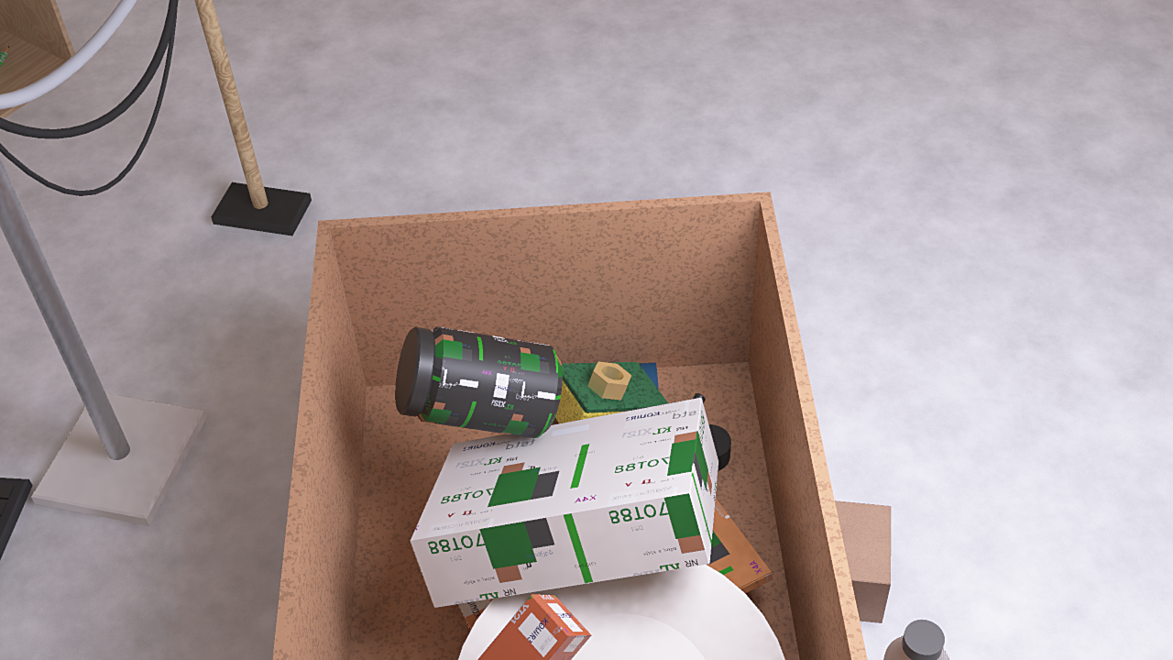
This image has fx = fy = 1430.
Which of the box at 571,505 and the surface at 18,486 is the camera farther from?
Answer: surface at 18,486
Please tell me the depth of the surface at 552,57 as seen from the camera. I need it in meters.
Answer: 1.76
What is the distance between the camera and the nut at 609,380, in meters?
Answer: 1.25
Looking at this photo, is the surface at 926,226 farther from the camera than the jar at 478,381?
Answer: Yes
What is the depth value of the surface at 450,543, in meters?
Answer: 1.09
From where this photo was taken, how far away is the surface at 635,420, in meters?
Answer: 1.18
